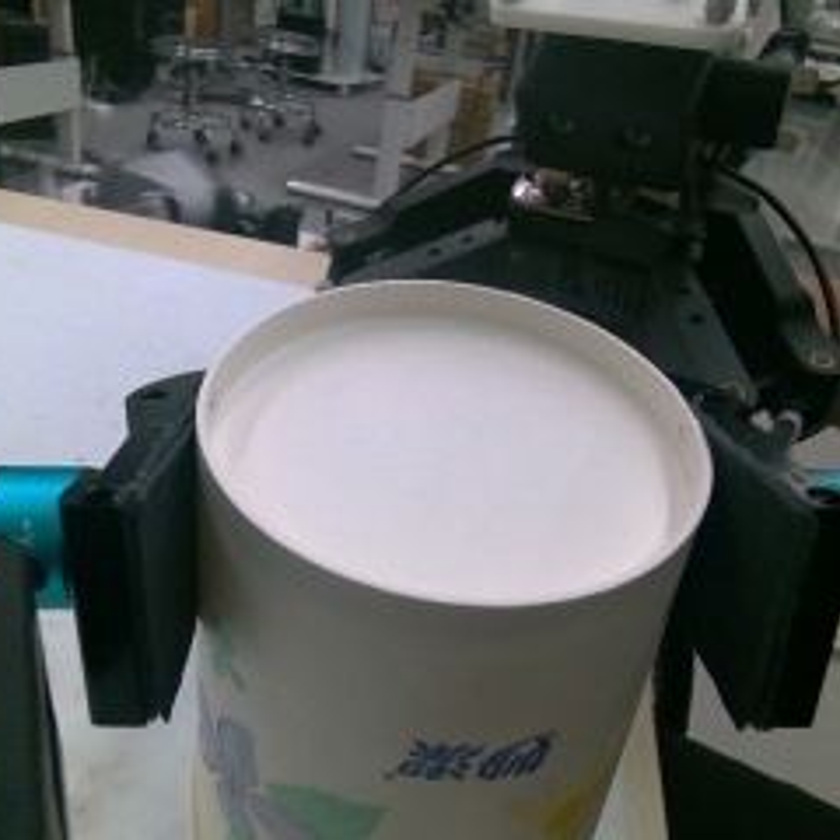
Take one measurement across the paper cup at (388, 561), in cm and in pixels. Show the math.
True span ≈ 4.5 cm
Opposite edges: (204, 556), (676, 569)
Span in pixels = √((676 - 204)² + (569 - 556)²) = 472 px
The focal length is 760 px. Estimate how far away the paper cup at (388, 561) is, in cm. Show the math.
Distance = focal length · true span / span in pixels = 760 · 4.5 / 472 = 7.2 cm
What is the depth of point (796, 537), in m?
0.07
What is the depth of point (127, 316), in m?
0.44
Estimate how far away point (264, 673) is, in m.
0.07
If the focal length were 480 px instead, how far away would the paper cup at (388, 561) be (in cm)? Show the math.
Distance = focal length · true span / span in pixels = 480 · 4.5 / 472 = 4.6 cm
